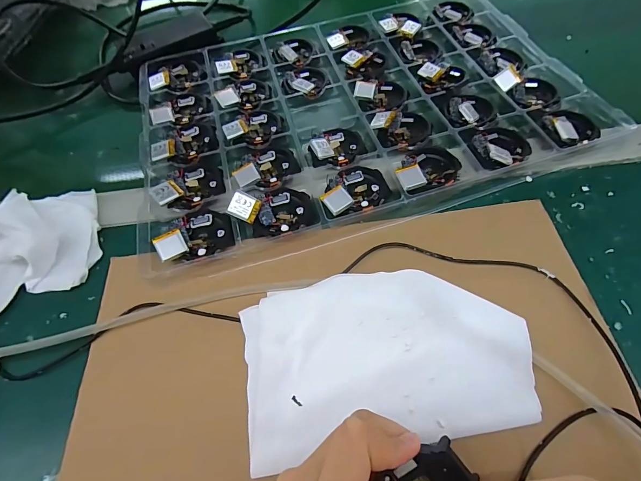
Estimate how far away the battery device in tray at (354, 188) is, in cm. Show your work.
Edges: (320, 201), (385, 181)
Actual span ~ 6.0 cm
Span in the image = sqrt((385 - 320)**2 + (201 - 181)**2) = 68 px
Focal length ~ 340 px
Depth = focal length * actual span / span in the image = 340 * 6.0 / 68 = 30.0 cm
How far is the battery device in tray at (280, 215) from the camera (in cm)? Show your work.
Edges: (250, 225), (315, 205)
Actual span ~ 5.7 cm
Span in the image = sqrt((315 - 250)**2 + (225 - 205)**2) = 68 px
Depth = focal length * actual span / span in the image = 340 * 5.7 / 68 = 28.5 cm
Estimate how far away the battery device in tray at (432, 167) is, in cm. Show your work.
Edges: (396, 177), (458, 159)
Actual span ~ 5.8 cm
Span in the image = sqrt((458 - 396)**2 + (177 - 159)**2) = 65 px
Depth = focal length * actual span / span in the image = 340 * 5.8 / 65 = 30.3 cm
